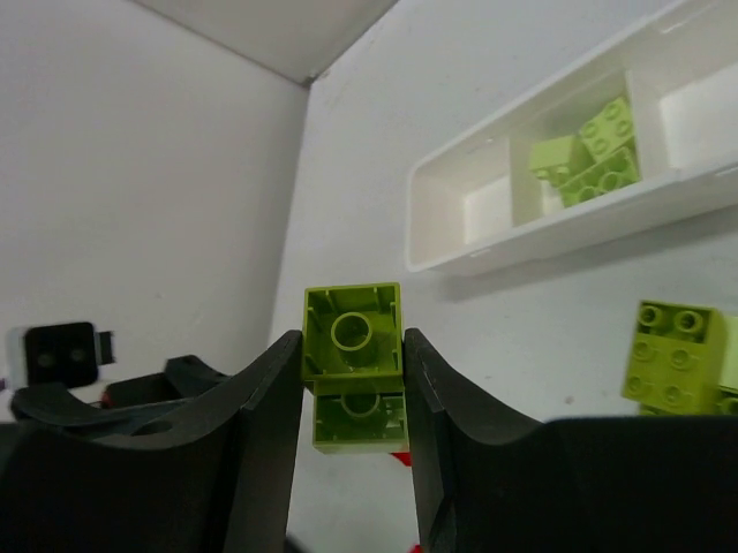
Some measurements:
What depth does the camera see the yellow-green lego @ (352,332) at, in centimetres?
15.2
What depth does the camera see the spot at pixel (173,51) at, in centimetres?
75.5
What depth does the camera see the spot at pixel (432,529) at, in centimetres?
8.2
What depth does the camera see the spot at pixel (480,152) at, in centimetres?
34.9
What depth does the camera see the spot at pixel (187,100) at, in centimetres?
76.2
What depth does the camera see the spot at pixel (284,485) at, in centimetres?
10.7
